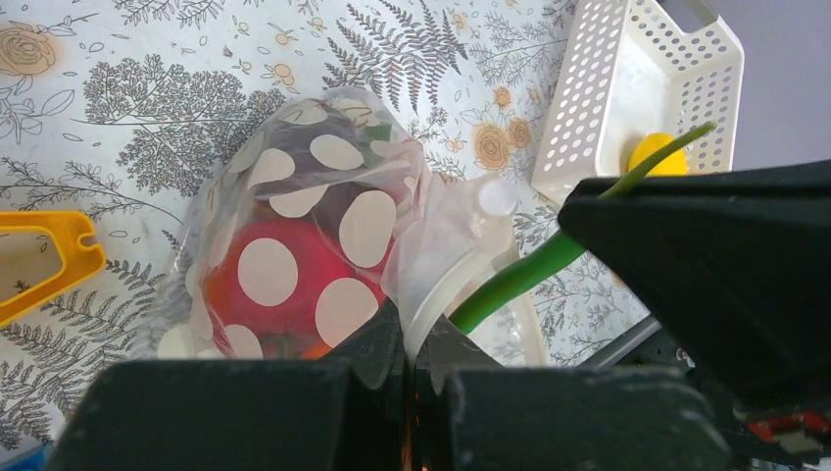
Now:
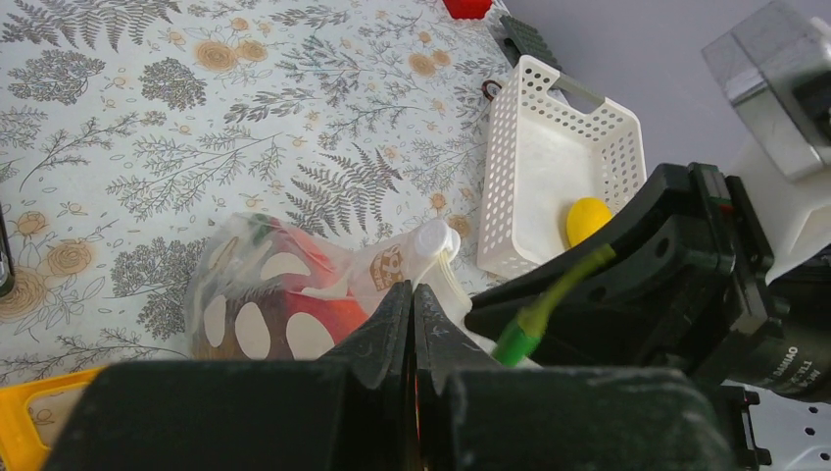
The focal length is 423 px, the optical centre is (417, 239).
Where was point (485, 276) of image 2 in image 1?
[536, 197]
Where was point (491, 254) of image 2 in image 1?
[554, 173]
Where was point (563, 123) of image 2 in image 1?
[655, 38]
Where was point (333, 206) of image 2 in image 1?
[383, 71]
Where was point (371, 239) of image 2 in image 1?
[421, 124]
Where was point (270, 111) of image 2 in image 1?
out of view
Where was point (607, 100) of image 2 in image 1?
[719, 19]
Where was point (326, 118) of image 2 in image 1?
out of view
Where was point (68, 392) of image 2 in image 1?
[17, 236]
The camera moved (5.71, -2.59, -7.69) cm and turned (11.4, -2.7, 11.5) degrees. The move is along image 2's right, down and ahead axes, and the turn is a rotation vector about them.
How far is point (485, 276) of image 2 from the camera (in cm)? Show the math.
Match in image 1: (536, 197)
Lens distortion: small
With the camera's turn undone = (536, 197) rotated by (-11.4, 2.7, -11.5) degrees = (555, 256)
Disparity in x = 555 - 485 = 70 px
Pixels from centre = 555 - 417 = 138 px
Depth = (focal length * move right - pixels from centre * move ahead) / disparity = (423 * 5.71 - 138 * (-7.69)) / 70 = (2415.33 - (-1061.22)) / 70 = 3476.55 / 70 = 49.7 cm
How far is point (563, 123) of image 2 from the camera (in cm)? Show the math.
Match in image 1: (655, 38)
Lens distortion: small
With the camera's turn undone = (655, 38) rotated by (-11.4, 2.7, -11.5) degrees = (627, 88)
Disparity in x = 627 - 563 = 64 px
Pixels from centre = 627 - 417 = 210 px
Depth = (focal length * move right - pixels from centre * move ahead) / disparity = (423 * 5.71 - 210 * (-7.69)) / 64 = (2415.33 - (-1614.9)) / 64 = 4030.23 / 64 = 63.0 cm
